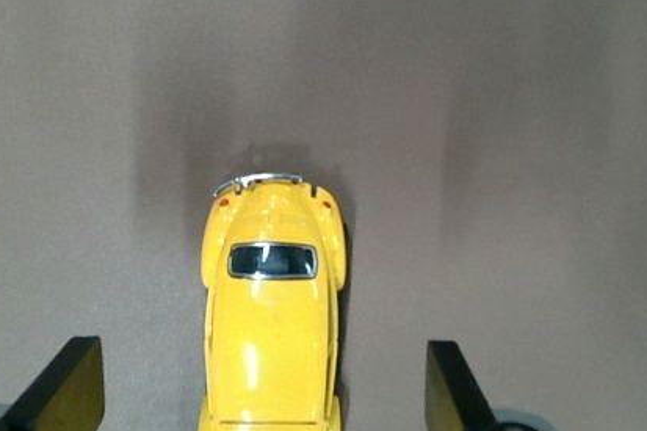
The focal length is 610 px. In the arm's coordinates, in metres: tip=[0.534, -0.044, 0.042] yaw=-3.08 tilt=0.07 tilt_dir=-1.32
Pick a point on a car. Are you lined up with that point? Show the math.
Car: pixel (270, 362)
Going straight down, the gripper lands at: (274, 329)
Offset right in the image ≈ -0.002 m
Offset up in the image ≈ -0.010 m
Image right, in the arm's axes = (cos(yaw), sin(yaw)) = (cos(-3.08), sin(-3.08)) = (-0.998, -0.062)
Image up, in the arm's axes = (-sin(yaw), cos(yaw)) = (0.062, -0.998)
Move = offset right × image right + offset up × image up = -0.002 × (-0.998, -0.062) + (-0.010) × (0.062, -0.998) = (0.001, 0.010) m
Goal = tip + move = (0.534, -0.044) + (0.001, 0.010) = (0.535, -0.034) m
Length of the move = √(0.001² + 0.010²) = 0.010 m
Lined up (within 0.02 m)? 0.010 < 0.02, so yes
